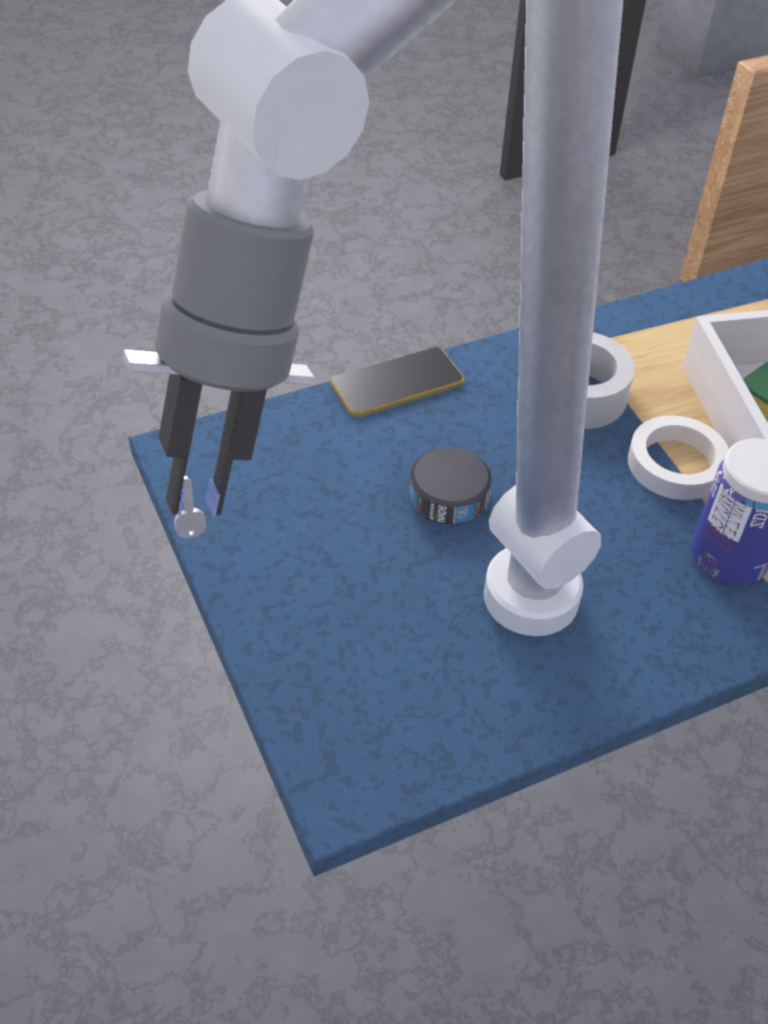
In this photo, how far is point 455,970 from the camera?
163.1 cm

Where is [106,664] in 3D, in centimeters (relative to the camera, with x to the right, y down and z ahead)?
(-48.4, 26.6, 196.4)

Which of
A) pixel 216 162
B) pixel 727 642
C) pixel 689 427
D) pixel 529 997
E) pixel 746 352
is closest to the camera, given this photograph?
pixel 216 162

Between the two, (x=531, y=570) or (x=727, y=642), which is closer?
(x=531, y=570)

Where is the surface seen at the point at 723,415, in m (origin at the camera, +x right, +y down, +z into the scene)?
(0.379, -0.108, 1.257)

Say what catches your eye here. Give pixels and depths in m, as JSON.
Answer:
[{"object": "can", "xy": [450, 485], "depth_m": 1.164}]

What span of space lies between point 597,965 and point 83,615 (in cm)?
105.2

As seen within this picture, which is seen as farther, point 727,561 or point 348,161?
point 348,161

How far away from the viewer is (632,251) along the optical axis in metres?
2.828

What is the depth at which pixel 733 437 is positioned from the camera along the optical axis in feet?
4.063

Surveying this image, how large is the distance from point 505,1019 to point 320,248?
1859 millimetres

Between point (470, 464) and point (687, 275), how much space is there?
5.710 ft

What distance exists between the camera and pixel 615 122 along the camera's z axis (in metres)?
3.044

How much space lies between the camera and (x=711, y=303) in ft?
4.716

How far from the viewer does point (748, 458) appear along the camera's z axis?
106.0 centimetres

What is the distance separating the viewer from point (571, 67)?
0.643 meters

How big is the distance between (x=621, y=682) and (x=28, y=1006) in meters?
1.043

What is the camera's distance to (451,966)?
5.362ft
